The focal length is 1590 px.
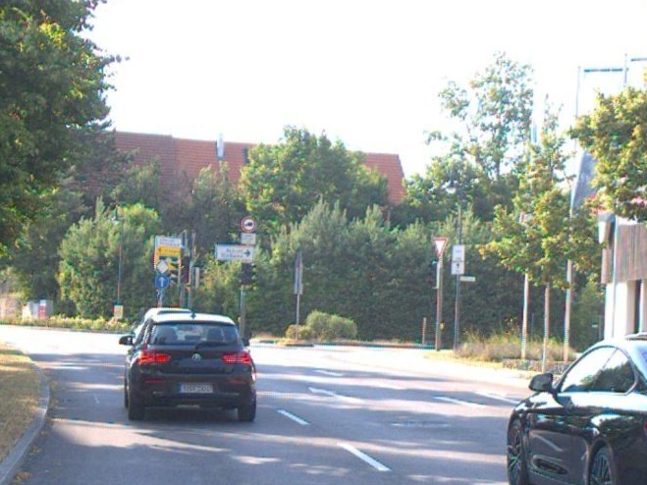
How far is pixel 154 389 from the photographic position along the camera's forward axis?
2094 cm

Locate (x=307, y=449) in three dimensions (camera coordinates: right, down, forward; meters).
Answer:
(-0.18, 2.23, 17.87)

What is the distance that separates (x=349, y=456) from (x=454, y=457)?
1.17m

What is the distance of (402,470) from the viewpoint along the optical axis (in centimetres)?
1558

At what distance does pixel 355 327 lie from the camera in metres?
74.0

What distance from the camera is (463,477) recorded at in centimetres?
1511

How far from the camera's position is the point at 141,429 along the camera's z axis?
19.9 m

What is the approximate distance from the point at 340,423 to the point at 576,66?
2333 cm

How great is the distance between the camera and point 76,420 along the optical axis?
21.3m

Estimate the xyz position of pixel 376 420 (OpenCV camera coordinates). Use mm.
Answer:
(750, 2438, 22665)

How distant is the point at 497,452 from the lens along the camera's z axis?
17994 mm

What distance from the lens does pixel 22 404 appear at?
72.5ft

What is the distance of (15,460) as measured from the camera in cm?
1464

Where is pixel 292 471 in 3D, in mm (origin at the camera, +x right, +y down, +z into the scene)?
(-307, 2116, 15291)
